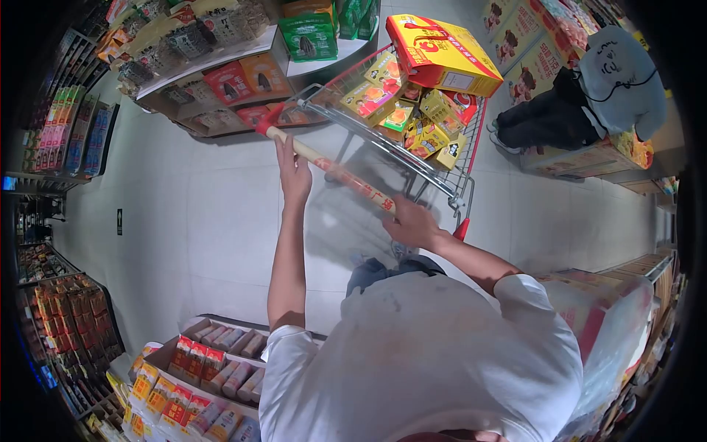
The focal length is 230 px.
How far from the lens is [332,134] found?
1.524 meters

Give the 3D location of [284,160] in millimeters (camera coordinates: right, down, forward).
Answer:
(-123, -122, 413)

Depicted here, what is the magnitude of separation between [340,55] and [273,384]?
106.8cm

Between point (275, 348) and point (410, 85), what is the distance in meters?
0.819

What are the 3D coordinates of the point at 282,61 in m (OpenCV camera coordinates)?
(-0.270, -0.661, 0.720)

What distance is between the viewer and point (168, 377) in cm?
54.3

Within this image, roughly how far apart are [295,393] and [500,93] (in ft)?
7.111

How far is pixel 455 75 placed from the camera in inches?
19.96

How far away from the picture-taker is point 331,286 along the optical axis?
1317 mm

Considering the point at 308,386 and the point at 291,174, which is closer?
the point at 308,386

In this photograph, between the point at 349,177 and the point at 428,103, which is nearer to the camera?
the point at 349,177

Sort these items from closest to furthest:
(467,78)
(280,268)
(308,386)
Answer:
1. (308,386)
2. (280,268)
3. (467,78)

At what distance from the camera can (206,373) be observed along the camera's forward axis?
33.09 inches

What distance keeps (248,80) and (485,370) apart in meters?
1.201

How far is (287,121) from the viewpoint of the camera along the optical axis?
120.3 centimetres

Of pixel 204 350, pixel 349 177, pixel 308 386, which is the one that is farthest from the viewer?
pixel 204 350

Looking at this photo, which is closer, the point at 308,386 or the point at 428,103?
the point at 308,386

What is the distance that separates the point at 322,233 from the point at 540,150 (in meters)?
1.589

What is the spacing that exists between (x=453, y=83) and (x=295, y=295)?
71.0 cm

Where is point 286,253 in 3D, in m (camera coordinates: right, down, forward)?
(-0.112, 0.054, 0.398)

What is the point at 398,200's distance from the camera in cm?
42.5

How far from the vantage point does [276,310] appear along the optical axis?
14.53 inches

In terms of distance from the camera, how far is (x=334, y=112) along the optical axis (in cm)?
53.5
